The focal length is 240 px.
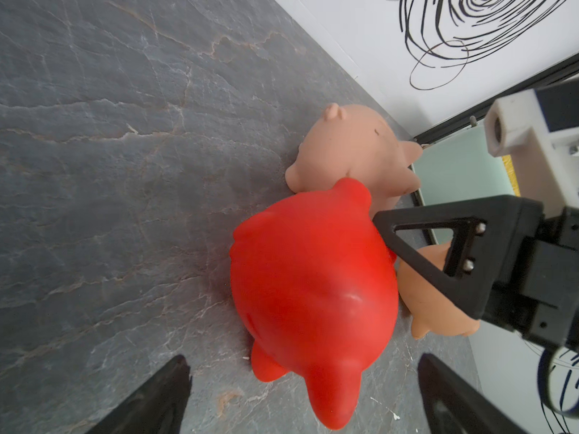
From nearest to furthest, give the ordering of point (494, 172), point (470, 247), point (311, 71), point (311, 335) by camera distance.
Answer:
point (311, 335)
point (470, 247)
point (311, 71)
point (494, 172)

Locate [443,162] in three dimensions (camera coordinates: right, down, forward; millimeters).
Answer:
(318, -105, 485)

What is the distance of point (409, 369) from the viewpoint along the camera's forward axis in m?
0.329

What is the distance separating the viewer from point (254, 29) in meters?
0.293

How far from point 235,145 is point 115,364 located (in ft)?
0.550

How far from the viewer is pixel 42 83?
142 mm

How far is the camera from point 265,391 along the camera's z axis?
0.179 metres

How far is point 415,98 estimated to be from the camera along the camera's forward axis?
0.596 m

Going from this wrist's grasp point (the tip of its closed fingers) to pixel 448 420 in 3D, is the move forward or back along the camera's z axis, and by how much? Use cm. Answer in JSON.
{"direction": "back", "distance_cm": 2.3}

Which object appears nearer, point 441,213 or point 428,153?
point 441,213

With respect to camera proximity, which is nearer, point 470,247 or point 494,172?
point 470,247

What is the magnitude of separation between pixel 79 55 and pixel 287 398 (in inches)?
10.34

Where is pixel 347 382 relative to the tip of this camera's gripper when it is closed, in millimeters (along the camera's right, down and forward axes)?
(24, 25, 23)

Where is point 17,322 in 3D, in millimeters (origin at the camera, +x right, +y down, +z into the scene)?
(-118, 43, 112)

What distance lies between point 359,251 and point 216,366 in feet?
0.388

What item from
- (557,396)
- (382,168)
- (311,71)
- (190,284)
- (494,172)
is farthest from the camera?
(557,396)

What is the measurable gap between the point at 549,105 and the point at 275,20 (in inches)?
12.57

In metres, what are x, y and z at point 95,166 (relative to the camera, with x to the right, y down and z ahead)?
(-0.112, -0.028, 0.148)

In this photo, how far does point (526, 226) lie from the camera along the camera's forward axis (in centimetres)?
12.0

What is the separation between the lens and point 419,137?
71.8 cm

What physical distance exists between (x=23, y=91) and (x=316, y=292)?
7.09 inches

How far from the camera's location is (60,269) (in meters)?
0.126

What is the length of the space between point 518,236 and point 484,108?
69.2cm

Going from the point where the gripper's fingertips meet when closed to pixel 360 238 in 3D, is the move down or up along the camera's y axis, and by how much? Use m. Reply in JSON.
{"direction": "up", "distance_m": 0.040}

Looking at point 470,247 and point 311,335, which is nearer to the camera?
point 311,335

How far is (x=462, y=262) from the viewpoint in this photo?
13.9 centimetres

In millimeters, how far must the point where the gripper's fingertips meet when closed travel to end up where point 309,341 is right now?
23
